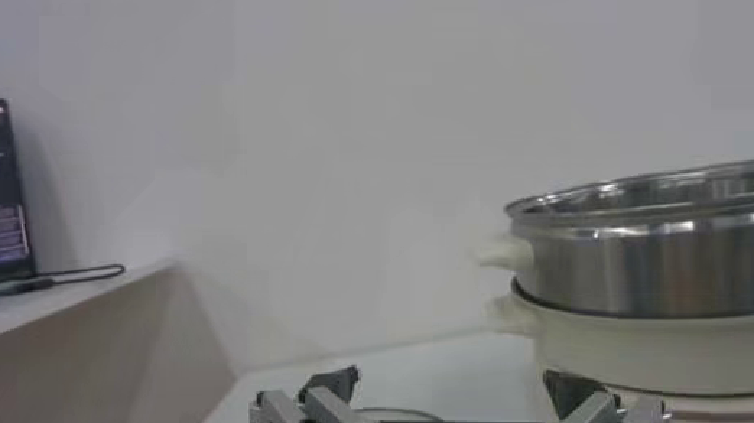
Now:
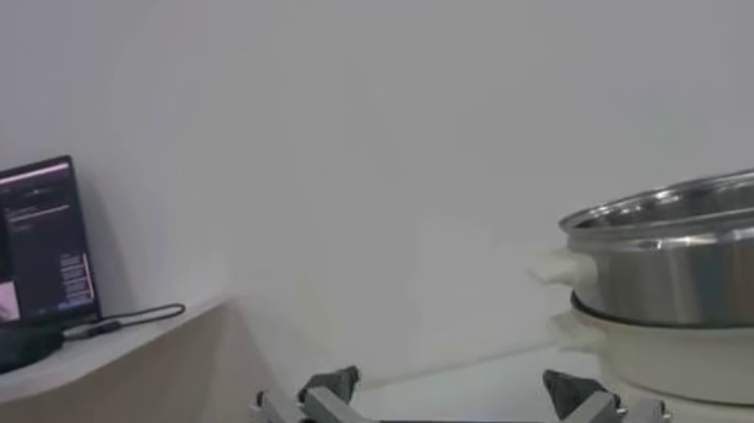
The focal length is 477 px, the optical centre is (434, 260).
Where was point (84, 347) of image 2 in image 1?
[11, 303]
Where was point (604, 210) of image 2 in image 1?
[552, 198]
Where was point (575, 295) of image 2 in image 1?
[516, 279]
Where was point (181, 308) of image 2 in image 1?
[120, 268]
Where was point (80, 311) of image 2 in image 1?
[11, 266]
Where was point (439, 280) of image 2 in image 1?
[393, 259]
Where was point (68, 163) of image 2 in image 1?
[3, 108]
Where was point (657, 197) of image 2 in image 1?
[603, 189]
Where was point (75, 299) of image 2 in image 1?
[7, 253]
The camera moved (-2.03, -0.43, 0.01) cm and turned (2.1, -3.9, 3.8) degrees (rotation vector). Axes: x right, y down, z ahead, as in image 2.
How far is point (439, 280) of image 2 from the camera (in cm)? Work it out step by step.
Match in image 1: (393, 259)
Lens distortion: small
Without the rotation = (393, 259) rotated by (-2.1, 3.9, -3.8) degrees = (426, 278)
Parallax in x = 426 - 439 = -13 px
Pixels from centre = 426 - 434 = -8 px
Depth = (focal length * move right - pixels from centre * move ahead) / parallax = (477 * (-2.03) - (-8) * 0.01) / (-13) = (-968.31 - (-0.08)) / (-13) = -968.23 / (-13) = 74.5 cm
